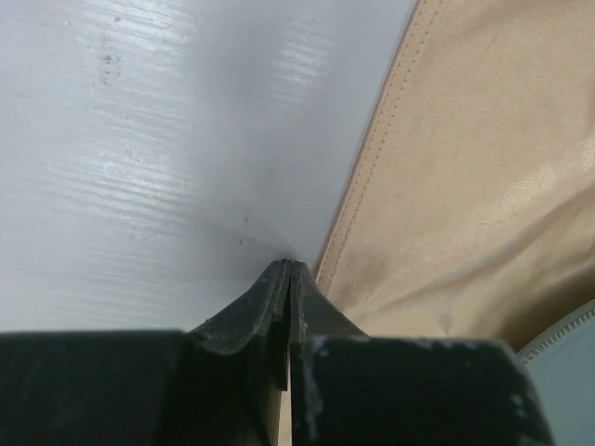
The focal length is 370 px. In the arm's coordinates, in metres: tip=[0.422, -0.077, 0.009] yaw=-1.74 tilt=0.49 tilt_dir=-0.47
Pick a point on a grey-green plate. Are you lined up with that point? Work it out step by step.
Grey-green plate: at (559, 358)
Where the gripper would land: (290, 265)
Gap right in the picture: about 0.141 m
Gap up in the picture: about -0.064 m
Picture right, in the arm's axes = (cos(yaw), sin(yaw)) = (cos(-1.74), sin(-1.74)) = (-0.168, -0.986)
Picture up, in the arm's axes = (-sin(yaw), cos(yaw)) = (0.986, -0.168)
Move = gap right * picture right + gap up * picture up = 0.141 * (-0.168, -0.986) + (-0.064) * (0.986, -0.168) = (-0.087, -0.128) m
Target = tip + move = (0.422, -0.077) + (-0.087, -0.128) = (0.335, -0.205) m
Length of the move = sqrt((-0.087)^2 + (-0.128)^2) = 0.155 m
Lined up (within 0.02 m)? 0.155 >= 0.02, so no
